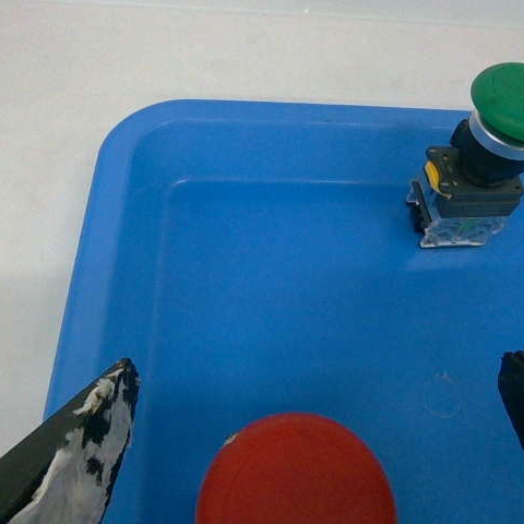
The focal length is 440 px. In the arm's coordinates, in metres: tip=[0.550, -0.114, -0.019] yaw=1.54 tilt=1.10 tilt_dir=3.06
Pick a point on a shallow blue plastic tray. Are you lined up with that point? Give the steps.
Shallow blue plastic tray: at (254, 273)
Spot straight below the gripper: (292, 430)
Offset right in the image ≈ -0.014 m
Offset up in the image ≈ 0.064 m
Image right, in the arm's axes = (cos(yaw), sin(yaw)) = (cos(1.54), sin(1.54)) = (0.031, 1.000)
Image up, in the arm's axes = (-sin(yaw), cos(yaw)) = (-1.000, 0.031)
Move = offset right · image right + offset up · image up = -0.014 · (0.031, 1.000) + 0.064 · (-1.000, 0.031) = (-0.064, -0.012) m
Goal = tip + move = (0.550, -0.114) + (-0.064, -0.012) = (0.486, -0.126) m
Length of the move = √((-0.064)² + (-0.012)²) = 0.065 m
Lined up (within 0.02 m)? 0.065 ≥ 0.02, so no
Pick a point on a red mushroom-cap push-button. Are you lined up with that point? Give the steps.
Red mushroom-cap push-button: at (295, 471)
Spot straight below the gripper: (292, 430)
Offset right in the image ≈ -0.007 m
Offset up in the image ≈ -0.023 m
Image right, in the arm's axes = (cos(yaw), sin(yaw)) = (cos(1.54), sin(1.54)) = (0.031, 1.000)
Image up, in the arm's axes = (-sin(yaw), cos(yaw)) = (-1.000, 0.031)
Move = offset right · image right + offset up · image up = -0.007 · (0.031, 1.000) + (-0.023) · (-1.000, 0.031) = (0.023, -0.008) m
Goal = tip + move = (0.550, -0.114) + (0.023, -0.008) = (0.573, -0.122) m
Length of the move = √(0.023² + (-0.008)²) = 0.024 m
Lined up (within 0.02 m)? 0.024 ≥ 0.02, so no
